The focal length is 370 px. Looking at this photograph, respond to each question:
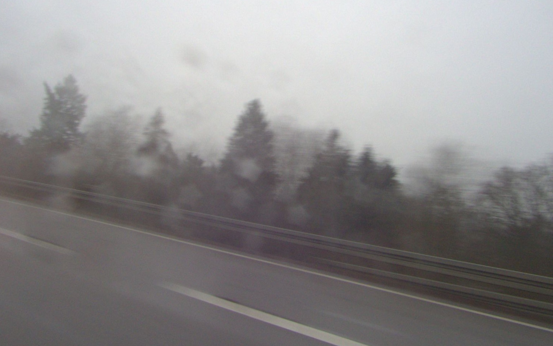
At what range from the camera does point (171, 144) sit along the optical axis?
3759cm

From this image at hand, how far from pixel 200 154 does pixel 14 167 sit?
13753 millimetres

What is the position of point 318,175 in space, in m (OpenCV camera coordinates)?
(2.66, 0.17, 24.52)

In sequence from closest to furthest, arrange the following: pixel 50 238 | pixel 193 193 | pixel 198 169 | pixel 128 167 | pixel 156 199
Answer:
pixel 50 238
pixel 128 167
pixel 156 199
pixel 193 193
pixel 198 169

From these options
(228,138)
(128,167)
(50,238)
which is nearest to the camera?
(50,238)

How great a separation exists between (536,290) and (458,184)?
59.2 ft

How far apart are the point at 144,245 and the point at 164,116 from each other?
55.4 meters

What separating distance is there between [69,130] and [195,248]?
65.0m

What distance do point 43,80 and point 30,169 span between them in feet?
19.2

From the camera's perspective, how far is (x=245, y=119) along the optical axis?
54.6 meters

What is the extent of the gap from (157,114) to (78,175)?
43450mm

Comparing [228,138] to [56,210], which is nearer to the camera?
[56,210]

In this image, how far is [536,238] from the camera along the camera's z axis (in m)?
11.3

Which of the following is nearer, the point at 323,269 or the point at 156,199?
the point at 323,269

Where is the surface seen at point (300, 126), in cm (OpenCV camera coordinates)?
(159, -303, 2613)

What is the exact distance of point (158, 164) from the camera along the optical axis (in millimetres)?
25680

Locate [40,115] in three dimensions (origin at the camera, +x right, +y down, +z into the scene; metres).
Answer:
(-16.13, -3.79, 24.61)

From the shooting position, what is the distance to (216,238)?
12.4 m

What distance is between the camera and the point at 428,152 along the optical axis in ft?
75.0

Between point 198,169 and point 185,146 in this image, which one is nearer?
point 185,146

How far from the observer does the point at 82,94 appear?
208ft

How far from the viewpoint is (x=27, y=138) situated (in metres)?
24.3

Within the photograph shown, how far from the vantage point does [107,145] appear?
1899 centimetres
